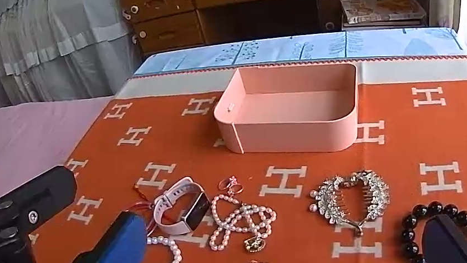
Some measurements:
Operator: Is the empty pink box near <291, 107> too wide relative to a 31 cm gripper opening?
[a] No [b] Yes
Robot: a
Operator: In the picture, does the path from the silver hair comb to the empty pink box near <291, 107> go down or up?
[a] up [b] down
Robot: a
Operator: For the silver hair comb to end up horizontally centred in the image, which way sideways does it need to move?
[a] right [b] left
Robot: b
